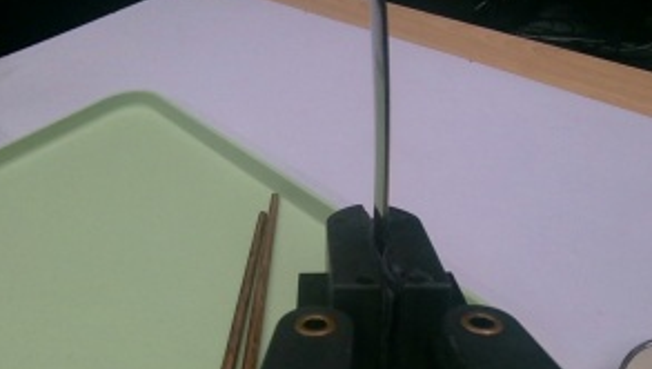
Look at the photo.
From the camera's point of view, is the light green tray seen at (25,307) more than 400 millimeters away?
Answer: nope
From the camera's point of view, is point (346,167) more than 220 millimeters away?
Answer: yep
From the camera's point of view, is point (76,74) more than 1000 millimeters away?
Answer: nope
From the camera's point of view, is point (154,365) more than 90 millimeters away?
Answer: yep
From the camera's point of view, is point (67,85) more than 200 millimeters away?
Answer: yep
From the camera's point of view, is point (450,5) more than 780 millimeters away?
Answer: yep
